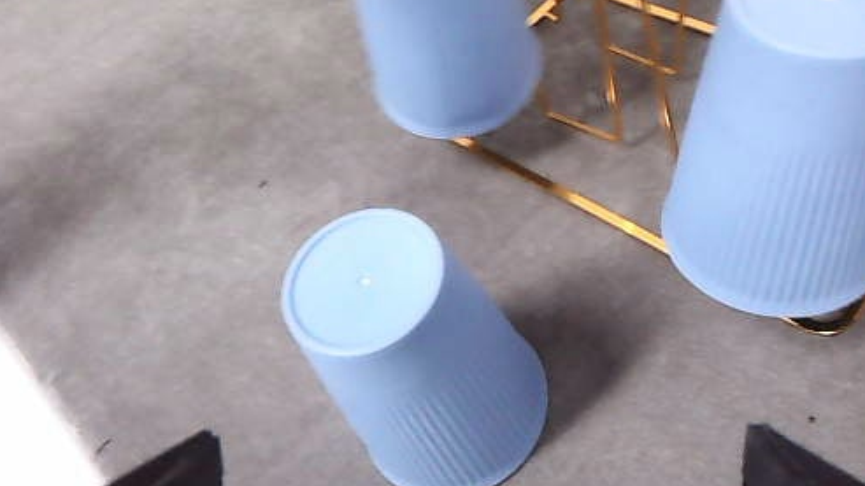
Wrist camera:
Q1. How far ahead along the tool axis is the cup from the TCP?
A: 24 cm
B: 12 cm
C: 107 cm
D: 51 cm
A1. B

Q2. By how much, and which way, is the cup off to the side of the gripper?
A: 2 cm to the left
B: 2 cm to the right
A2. A

